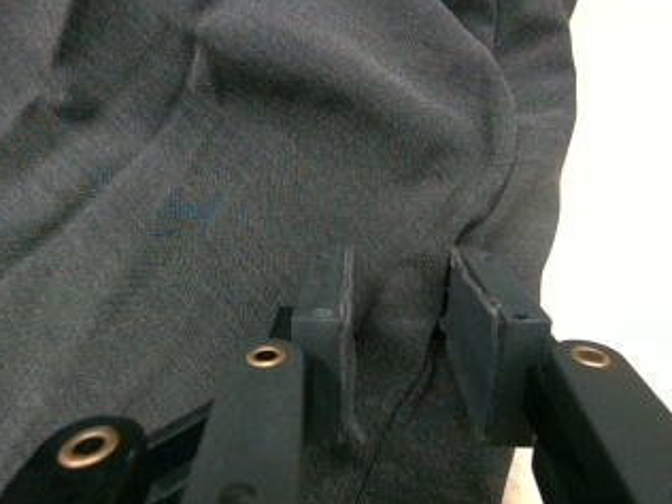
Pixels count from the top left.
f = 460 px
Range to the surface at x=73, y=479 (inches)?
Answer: Approximately 2.0 in.
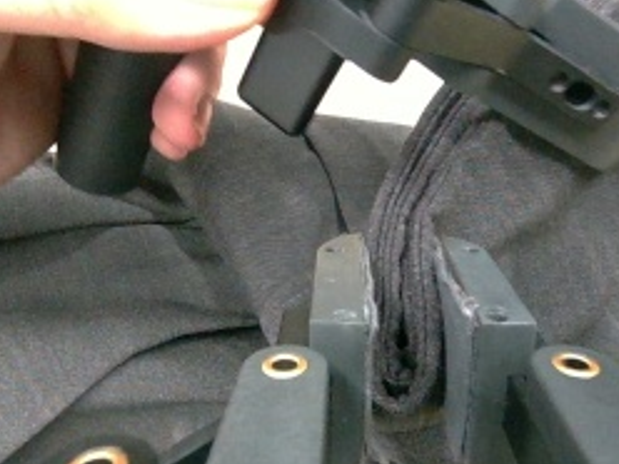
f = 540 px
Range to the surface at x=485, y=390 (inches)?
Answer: Approximately 2.9 in.
